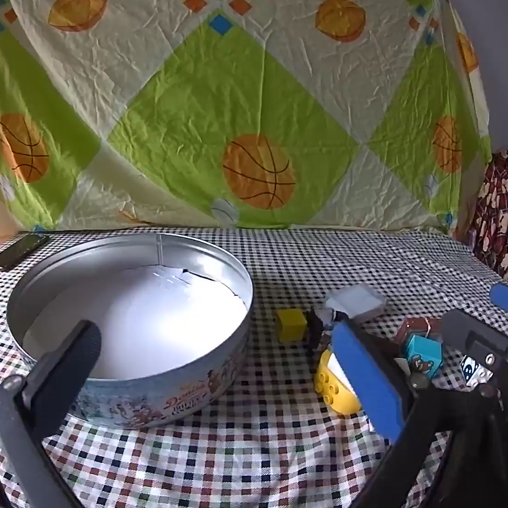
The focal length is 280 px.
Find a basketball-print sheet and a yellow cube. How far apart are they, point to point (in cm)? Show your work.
Basketball-print sheet: pixel (128, 77), depth ≈ 45.0 cm
Yellow cube: pixel (290, 321), depth ≈ 28.7 cm
Offset across the image ≈ 47.2 cm
Depth offset = 45.0 - 28.7 = 16.3 cm
Straight-line distance = √(offset across the image² + depth offset²) = √(47.2² + 16.3²) = 49.9 cm
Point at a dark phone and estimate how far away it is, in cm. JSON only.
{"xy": [4, 261], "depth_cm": 42.0}
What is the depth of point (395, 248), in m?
0.527
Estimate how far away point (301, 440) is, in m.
0.174
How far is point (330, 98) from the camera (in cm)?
49.2
